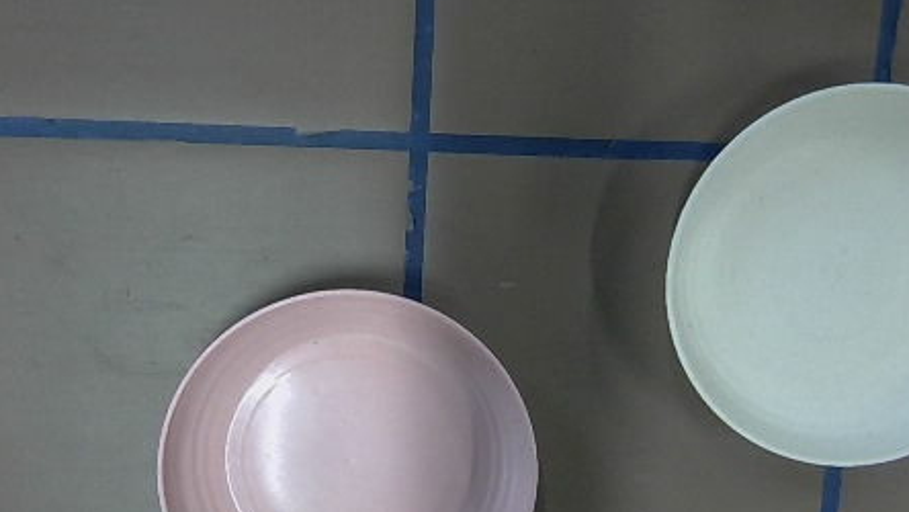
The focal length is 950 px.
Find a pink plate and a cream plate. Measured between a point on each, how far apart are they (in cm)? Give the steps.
Pink plate: pixel (349, 457), depth ≈ 52.5 cm
Cream plate: pixel (862, 263), depth ≈ 51.2 cm
Gap across the image ≈ 29.8 cm
Depth gap = 52.5 − 51.2 = 1.3 cm
Total distance = √(gap across the image² + depth gap²) = √(29.8² + 1.3²) = 29.8 cm
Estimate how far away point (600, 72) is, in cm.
49.7
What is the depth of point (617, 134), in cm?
50.3
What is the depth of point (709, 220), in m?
0.500
